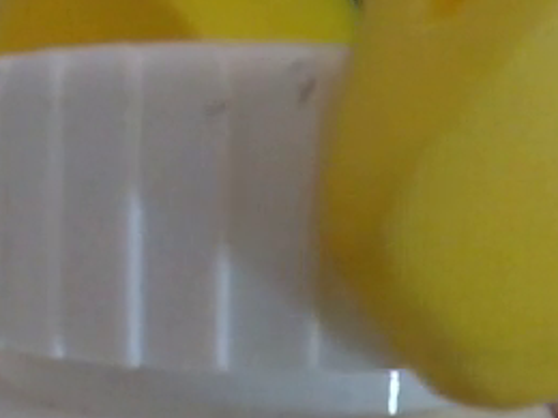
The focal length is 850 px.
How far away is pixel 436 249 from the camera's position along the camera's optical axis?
0.126 feet

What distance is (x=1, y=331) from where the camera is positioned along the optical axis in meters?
0.052

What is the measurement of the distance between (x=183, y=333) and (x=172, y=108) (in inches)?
0.49

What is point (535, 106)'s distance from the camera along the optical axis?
3.7 cm

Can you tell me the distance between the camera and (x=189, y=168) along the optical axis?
0.152 ft

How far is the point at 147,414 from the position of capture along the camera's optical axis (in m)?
0.049

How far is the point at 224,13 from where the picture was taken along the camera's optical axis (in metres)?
0.089

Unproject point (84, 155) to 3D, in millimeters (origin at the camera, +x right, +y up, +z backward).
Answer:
(-11, 3, -48)

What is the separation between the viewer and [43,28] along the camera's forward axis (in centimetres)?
7.5

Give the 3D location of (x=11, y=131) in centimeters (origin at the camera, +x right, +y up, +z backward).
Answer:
(-1.6, 0.5, -5.1)

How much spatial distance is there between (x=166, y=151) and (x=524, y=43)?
0.063 ft

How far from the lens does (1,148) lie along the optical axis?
5.1 centimetres

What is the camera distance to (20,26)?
74 mm

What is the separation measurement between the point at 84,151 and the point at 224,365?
14 mm

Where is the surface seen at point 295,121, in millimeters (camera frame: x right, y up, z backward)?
(1, 5, -46)
